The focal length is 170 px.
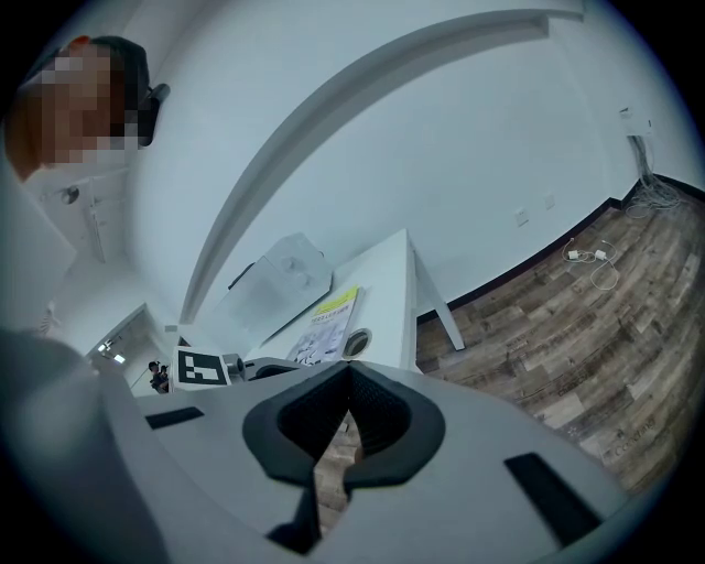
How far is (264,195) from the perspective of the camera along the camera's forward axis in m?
0.886

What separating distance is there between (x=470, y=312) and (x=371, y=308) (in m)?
0.964

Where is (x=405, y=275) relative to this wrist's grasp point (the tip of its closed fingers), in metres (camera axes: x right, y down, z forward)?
(0.128, -0.061, 0.253)

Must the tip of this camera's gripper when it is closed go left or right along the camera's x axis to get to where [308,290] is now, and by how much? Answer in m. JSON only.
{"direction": "left", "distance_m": 0.140}

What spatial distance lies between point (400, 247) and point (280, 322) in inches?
20.23

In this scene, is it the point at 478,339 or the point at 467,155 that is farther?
the point at 478,339

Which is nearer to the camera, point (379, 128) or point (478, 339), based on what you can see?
point (379, 128)

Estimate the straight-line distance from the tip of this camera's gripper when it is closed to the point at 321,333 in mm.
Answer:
275

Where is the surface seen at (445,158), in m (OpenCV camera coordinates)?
(0.454, -0.585, 0.636)

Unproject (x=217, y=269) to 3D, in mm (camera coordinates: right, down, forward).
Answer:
(-1205, -92, 1272)

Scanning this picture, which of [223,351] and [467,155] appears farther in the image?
[223,351]

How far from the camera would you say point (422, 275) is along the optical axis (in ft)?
2.114

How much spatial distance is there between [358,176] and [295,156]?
0.363 m

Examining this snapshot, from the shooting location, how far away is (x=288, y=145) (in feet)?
2.367

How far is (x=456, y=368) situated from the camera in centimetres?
75.8

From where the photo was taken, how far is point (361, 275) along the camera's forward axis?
0.538 metres

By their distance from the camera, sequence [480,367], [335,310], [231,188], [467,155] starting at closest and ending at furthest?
[335,310], [467,155], [480,367], [231,188]

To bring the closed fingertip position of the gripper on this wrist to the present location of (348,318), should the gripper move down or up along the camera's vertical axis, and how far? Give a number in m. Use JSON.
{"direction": "down", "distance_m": 0.028}

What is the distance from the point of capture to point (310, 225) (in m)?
0.936

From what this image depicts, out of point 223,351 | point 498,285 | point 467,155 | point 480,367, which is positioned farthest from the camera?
point 223,351

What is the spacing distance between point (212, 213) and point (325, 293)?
3.131ft

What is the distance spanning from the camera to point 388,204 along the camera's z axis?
0.805 m

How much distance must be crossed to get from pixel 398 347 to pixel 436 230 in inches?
31.69

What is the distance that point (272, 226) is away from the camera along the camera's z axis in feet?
3.210

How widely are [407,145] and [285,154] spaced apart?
24.85 inches

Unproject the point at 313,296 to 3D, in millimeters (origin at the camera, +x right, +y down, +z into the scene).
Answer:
(-134, 62, 581)

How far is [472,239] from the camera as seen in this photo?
0.803 metres
